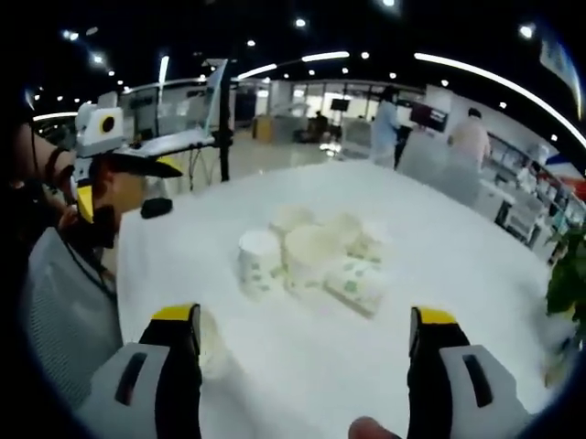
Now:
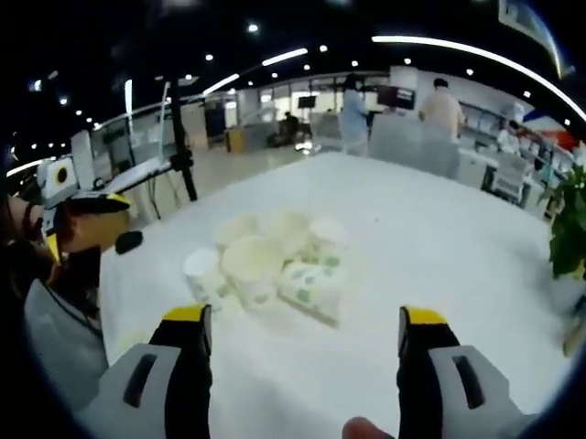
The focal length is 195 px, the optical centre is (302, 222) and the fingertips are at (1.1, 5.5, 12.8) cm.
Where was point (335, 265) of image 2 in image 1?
[379, 264]
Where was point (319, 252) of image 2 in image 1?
[366, 251]
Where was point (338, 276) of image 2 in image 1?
[384, 274]
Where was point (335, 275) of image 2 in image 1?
[382, 272]
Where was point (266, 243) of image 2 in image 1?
[327, 234]
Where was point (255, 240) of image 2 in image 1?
[318, 230]
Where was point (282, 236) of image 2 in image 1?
[337, 230]
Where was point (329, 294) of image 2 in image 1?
[375, 288]
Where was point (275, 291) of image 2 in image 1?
[324, 279]
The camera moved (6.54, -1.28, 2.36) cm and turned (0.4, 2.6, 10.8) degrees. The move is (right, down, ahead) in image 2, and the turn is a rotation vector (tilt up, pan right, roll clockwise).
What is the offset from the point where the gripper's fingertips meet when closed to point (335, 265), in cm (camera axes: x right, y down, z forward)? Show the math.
In image 1: (379, 264)
Lens distortion: too large to triangulate
Estimated depth: about 26.0 cm
Right of the camera: about 4.5 cm
Down from the camera: about 6.0 cm
Offset = (right, down, depth) - fingertips = (4.5, 6.0, 26.0) - (1.1, 5.5, 12.8) = (3.4, 0.5, 13.2) cm
Would the fingertips close on that exact spot? no
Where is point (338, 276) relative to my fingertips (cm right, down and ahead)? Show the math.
In image 1: (384, 274)
Lens distortion: too large to triangulate
Estimated depth: about 20.9 cm
Right of the camera: about 4.0 cm
Down from the camera: about 6.1 cm
Offset = (right, down, depth) - fingertips = (4.0, 6.1, 20.9) - (1.1, 5.5, 12.8) = (2.9, 0.6, 8.1) cm
Would the fingertips close on that exact spot? no
